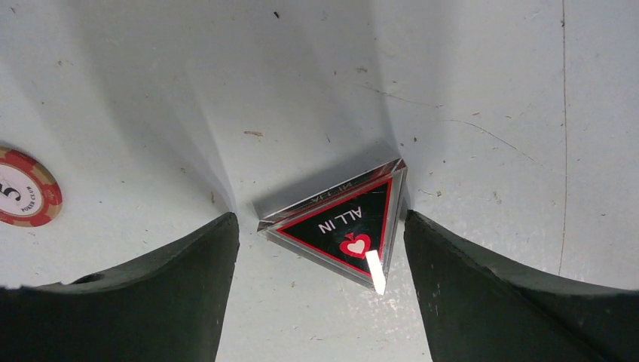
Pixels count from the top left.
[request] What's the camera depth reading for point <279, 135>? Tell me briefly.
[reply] Roughly 0.13 metres.
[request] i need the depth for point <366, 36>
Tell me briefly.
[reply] Roughly 0.11 metres from the viewpoint.
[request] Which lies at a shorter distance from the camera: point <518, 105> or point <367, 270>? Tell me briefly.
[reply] Pretty sure it's point <518, 105>.
